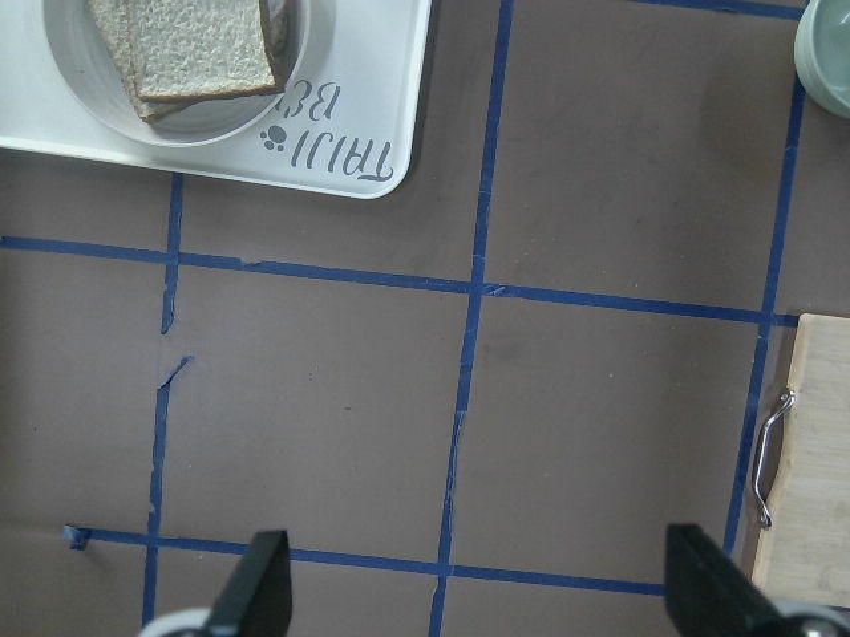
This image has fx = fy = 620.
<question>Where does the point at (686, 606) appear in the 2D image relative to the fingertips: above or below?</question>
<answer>Below</answer>
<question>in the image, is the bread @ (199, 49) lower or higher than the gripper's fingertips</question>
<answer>Higher</answer>
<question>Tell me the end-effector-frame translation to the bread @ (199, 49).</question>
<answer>Left by 168mm, up by 213mm, forward by 276mm</answer>
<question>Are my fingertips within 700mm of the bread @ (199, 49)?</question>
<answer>Yes</answer>
